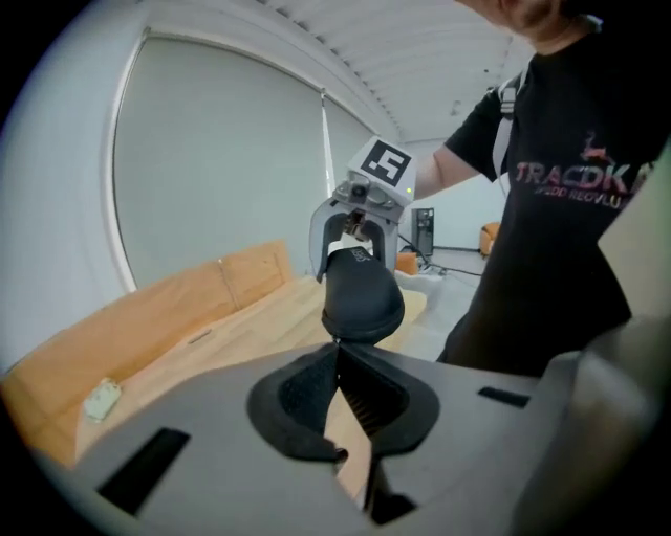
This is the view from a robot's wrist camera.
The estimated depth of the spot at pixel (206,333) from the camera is 531 millimeters.
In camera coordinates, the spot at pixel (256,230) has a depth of 965 millimeters.
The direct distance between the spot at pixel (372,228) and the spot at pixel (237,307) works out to 774 millimeters.
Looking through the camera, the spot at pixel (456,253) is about 3317 millimeters away.
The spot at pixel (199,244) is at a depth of 688 millimeters.
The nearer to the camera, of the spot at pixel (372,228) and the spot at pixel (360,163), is the spot at pixel (360,163).
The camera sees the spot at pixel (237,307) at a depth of 701 millimeters.
